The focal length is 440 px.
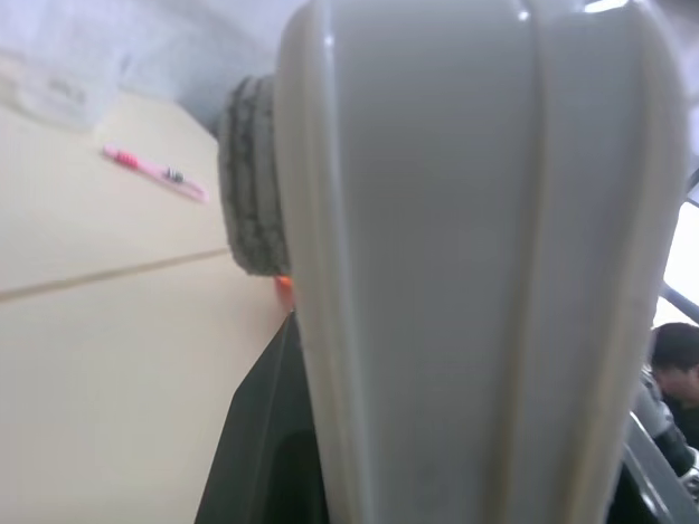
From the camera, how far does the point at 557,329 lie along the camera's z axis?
56mm

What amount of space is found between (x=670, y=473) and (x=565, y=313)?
0.03m

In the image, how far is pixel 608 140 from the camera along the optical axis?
0.162ft

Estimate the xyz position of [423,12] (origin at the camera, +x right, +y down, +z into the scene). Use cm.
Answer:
(0.9, -2.9, 5.1)

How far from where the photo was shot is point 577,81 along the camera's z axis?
4.9 cm

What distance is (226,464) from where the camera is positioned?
5.8 centimetres

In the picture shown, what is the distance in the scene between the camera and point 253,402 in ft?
0.21

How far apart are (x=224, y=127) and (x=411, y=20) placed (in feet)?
0.09

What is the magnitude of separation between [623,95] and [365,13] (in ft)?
0.10

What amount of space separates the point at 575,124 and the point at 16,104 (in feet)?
1.94

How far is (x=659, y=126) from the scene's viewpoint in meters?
0.05

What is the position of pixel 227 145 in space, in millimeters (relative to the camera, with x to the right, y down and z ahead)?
(-15, -15, 56)

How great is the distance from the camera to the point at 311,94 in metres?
0.05

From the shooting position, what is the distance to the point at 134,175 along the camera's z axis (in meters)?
0.52

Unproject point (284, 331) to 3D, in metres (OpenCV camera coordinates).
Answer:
(-0.011, 0.012, 0.074)

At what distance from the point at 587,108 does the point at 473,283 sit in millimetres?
24

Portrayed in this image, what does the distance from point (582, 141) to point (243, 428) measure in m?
0.06

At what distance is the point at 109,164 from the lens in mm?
502
